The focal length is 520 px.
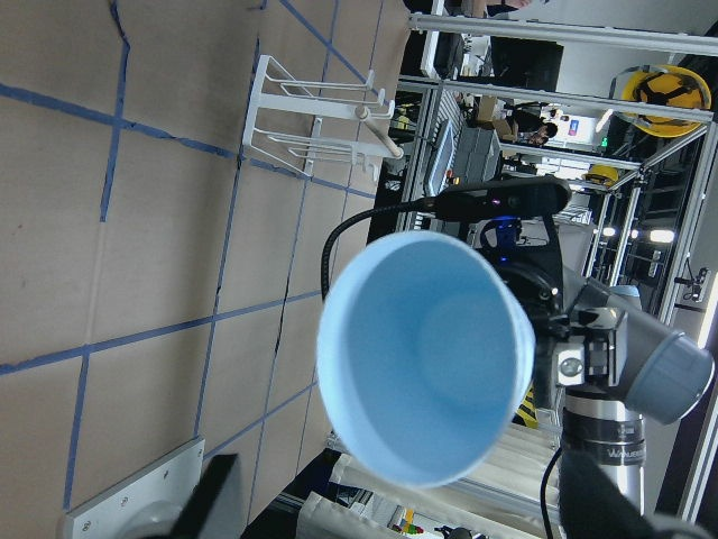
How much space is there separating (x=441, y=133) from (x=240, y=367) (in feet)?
4.497

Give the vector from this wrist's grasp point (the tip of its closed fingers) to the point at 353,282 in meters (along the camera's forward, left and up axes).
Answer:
(0.020, 0.015, 0.054)

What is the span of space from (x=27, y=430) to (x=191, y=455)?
0.322m

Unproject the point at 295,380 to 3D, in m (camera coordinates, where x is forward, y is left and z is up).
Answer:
(1.152, 0.151, -0.247)

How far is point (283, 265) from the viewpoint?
96.6 cm

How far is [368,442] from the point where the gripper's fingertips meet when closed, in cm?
1.7

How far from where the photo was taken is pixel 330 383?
181mm

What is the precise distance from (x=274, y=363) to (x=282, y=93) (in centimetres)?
50.9

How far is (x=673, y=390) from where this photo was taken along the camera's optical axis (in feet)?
1.295

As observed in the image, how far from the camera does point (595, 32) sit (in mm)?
1231

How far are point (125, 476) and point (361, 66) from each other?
88.2cm

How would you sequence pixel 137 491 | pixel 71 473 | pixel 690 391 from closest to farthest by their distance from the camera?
pixel 690 391
pixel 71 473
pixel 137 491

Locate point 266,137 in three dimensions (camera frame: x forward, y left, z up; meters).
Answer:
(0.806, 0.151, 0.204)

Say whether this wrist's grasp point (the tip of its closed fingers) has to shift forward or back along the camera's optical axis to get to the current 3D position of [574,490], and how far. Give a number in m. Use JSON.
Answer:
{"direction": "back", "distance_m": 0.026}

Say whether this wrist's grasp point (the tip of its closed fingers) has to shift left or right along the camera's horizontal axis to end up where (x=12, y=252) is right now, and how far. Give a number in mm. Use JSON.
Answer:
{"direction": "left", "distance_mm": 315}

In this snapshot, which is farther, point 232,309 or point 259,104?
point 232,309

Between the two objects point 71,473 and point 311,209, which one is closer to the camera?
point 71,473

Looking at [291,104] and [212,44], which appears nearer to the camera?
[212,44]

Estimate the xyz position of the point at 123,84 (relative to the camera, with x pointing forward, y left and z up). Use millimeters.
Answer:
(521, 241, 185)

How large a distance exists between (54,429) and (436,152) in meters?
1.645

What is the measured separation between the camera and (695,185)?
1.702 m

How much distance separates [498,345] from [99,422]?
553 mm

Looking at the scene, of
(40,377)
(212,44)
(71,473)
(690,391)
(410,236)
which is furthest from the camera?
(212,44)

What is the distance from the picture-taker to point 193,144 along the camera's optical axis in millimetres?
645

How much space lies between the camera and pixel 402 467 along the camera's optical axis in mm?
169

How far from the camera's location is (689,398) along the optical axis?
0.394 metres

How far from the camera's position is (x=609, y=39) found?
4.007 feet
